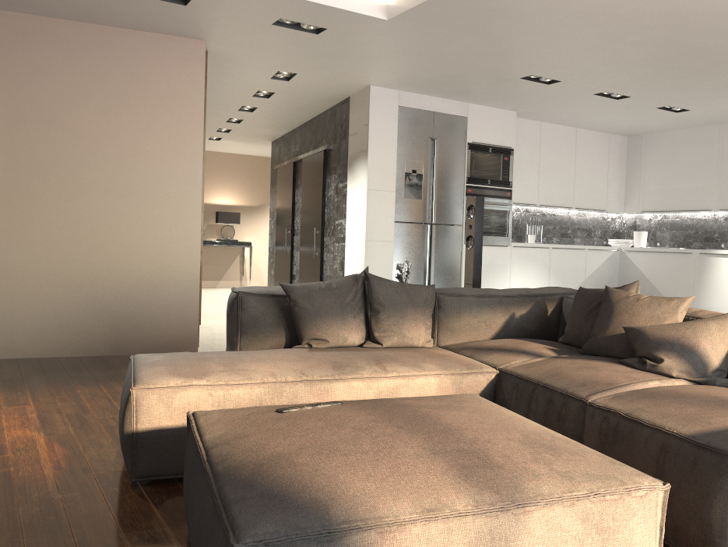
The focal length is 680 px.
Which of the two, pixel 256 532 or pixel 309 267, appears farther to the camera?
pixel 309 267

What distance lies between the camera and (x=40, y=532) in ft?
7.45

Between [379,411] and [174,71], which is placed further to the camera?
[174,71]

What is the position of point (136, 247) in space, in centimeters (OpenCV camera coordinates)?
(-175, -20, 553)

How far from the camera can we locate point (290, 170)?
9.75 metres

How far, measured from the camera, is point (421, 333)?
3488 mm

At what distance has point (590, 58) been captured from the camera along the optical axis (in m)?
5.37

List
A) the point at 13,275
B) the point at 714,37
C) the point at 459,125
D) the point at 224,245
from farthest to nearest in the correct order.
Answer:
1. the point at 224,245
2. the point at 459,125
3. the point at 13,275
4. the point at 714,37

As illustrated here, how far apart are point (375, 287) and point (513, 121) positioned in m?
4.89

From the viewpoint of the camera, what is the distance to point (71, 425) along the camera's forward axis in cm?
352

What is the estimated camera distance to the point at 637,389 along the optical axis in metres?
2.56

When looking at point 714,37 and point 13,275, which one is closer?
point 714,37

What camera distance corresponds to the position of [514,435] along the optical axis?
187 centimetres

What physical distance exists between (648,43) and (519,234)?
3.88 meters

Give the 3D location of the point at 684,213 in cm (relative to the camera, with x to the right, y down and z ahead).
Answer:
(415, -77, 851)

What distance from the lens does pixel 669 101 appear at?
6739mm

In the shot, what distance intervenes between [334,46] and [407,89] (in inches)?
61.3

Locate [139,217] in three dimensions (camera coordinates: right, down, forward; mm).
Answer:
(-1727, -434, 5521)

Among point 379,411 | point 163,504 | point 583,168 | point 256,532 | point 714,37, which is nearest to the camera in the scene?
point 256,532

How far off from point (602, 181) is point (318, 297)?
6.46 metres

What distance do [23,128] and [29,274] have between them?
1.06m

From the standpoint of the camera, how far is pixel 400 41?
5271 mm

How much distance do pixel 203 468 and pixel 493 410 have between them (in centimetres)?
93
